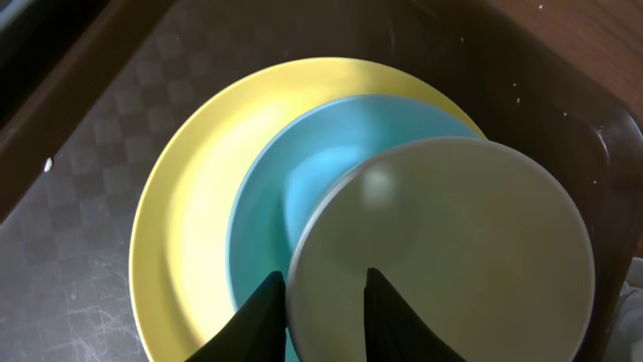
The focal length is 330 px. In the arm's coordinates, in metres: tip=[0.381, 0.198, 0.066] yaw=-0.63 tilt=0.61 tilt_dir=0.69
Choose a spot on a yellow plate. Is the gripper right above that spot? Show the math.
Yellow plate: pixel (182, 305)
Where the gripper would land: (294, 271)
Offset right in the image ≈ -0.052 m
Offset up in the image ≈ -0.016 m
Image right, in the arm's axes = (cos(yaw), sin(yaw)) = (cos(-0.63), sin(-0.63)) = (0.808, -0.589)
Image up, in the arm's axes = (-sin(yaw), cos(yaw)) = (0.589, 0.808)
Move = offset right × image right + offset up × image up = -0.052 × (0.808, -0.589) + (-0.016) × (0.589, 0.808) = (-0.051, 0.018) m
Target = tip + move = (0.381, 0.198) + (-0.051, 0.018) = (0.330, 0.216) m
Distance to move = √((-0.051)² + 0.018²) = 0.054 m
Lined up (within 0.02 m)? 0.054 ≥ 0.02, so no
